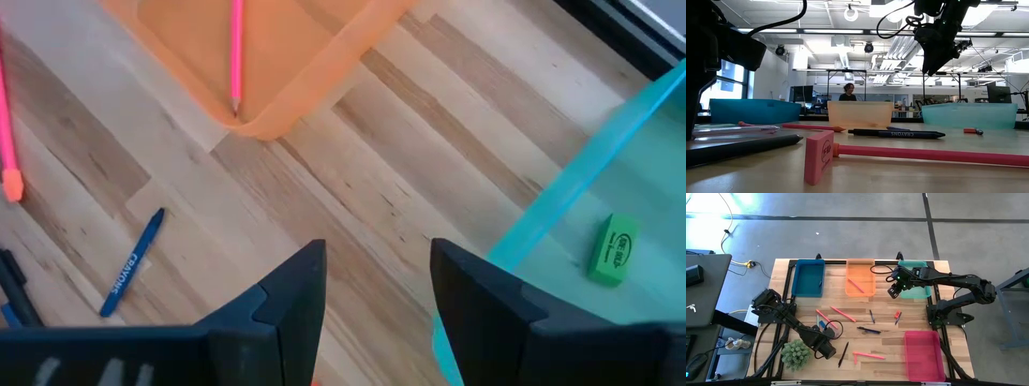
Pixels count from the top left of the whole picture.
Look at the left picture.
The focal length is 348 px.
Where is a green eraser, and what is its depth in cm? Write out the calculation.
Pixel: (612, 249)
Endpoints: (601, 283), (625, 215)
Size in pixels = sqrt((625 - 601)^2 + (283 - 215)^2) = 72 px
Real size ≈ 5.1 cm
Depth = focal length * real size / size in pixels = 348 * 5.1 / 72 = 24.6 cm
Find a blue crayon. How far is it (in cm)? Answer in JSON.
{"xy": [133, 263], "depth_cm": 25.8}
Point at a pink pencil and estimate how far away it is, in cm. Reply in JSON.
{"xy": [235, 54], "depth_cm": 26.9}
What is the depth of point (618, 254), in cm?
24.2
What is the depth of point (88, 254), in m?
0.26
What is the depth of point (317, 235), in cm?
25.9
